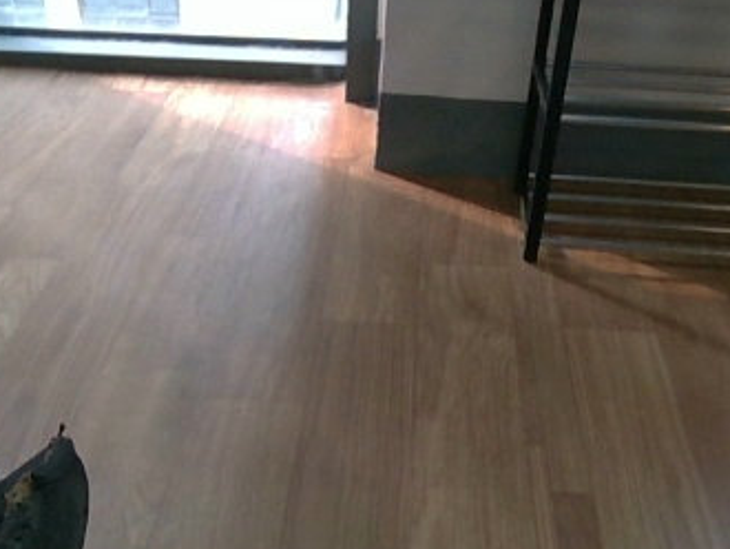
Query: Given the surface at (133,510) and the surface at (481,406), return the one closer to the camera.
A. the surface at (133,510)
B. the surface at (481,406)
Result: A. the surface at (133,510)
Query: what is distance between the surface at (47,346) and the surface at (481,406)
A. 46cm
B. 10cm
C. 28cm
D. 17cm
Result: A. 46cm
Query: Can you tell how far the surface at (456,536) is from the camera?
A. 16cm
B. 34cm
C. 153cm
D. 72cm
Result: D. 72cm
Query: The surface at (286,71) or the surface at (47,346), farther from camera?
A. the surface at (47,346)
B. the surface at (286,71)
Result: B. the surface at (286,71)
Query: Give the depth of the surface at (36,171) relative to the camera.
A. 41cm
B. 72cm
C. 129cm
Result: C. 129cm
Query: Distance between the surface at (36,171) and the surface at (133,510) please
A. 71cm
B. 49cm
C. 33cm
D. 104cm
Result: A. 71cm
